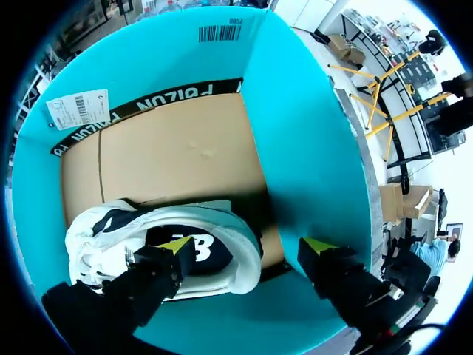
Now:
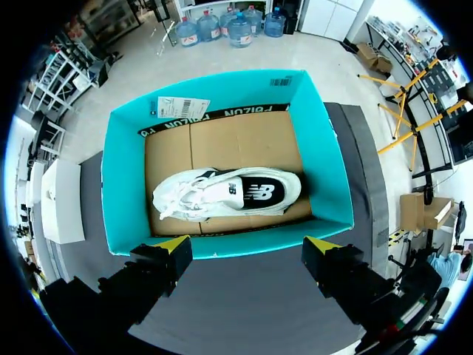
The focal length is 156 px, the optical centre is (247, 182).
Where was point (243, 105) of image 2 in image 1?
[163, 88]
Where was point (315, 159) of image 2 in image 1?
[292, 177]
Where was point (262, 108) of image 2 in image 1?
[196, 90]
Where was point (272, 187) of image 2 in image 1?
[209, 239]
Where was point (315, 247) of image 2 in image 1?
on the gripper
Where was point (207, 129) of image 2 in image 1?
[117, 135]
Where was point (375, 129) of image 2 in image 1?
hidden
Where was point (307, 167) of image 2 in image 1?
[277, 188]
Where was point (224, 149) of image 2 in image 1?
[138, 165]
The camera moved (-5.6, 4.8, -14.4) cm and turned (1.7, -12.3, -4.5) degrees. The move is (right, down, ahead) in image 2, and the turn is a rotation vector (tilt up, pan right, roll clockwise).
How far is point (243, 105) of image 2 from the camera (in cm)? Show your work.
Match in image 1: (163, 88)
Lens distortion: too large to triangulate
Estimated depth ~ 32.1 cm
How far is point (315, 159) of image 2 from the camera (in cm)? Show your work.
Match in image 1: (292, 177)
Lens distortion: too large to triangulate
Estimated depth ~ 27.6 cm
